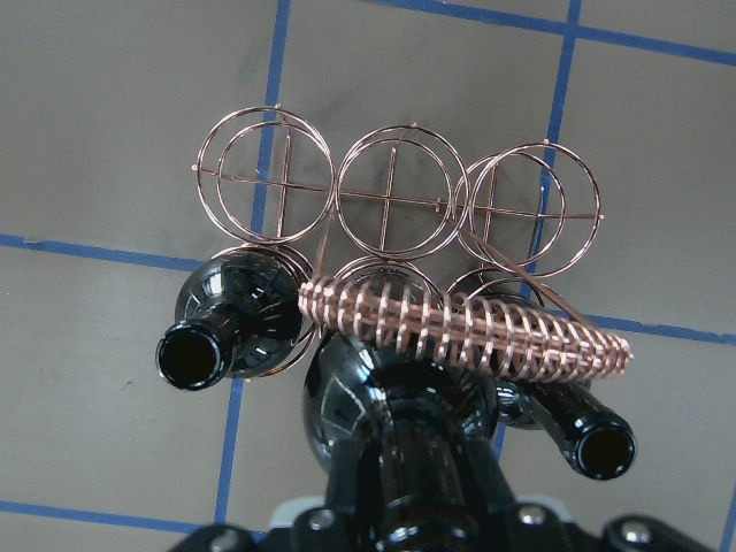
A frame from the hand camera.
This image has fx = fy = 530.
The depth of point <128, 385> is 460 mm.
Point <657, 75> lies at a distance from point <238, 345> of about 417 mm.
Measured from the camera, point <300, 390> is 466 mm away.
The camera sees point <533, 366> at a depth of 138 mm.
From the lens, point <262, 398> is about 466 mm away.
